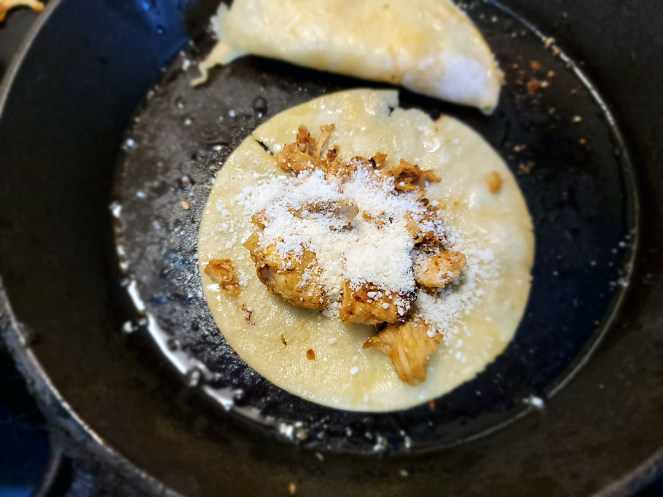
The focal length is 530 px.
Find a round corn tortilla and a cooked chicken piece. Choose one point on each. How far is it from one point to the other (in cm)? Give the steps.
Round corn tortilla: pixel (333, 339), depth ≈ 23.9 cm
Cooked chicken piece: pixel (288, 275), depth ≈ 21.8 cm
Offset across the image ≈ 3.5 cm
Depth offset = 23.9 − 21.8 = 2.1 cm
Distance = √(offset across the image² + depth offset²) = √(3.5² + 2.1²) = 4.1 cm
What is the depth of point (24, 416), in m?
0.25
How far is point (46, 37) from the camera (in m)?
0.23
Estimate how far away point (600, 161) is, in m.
0.26
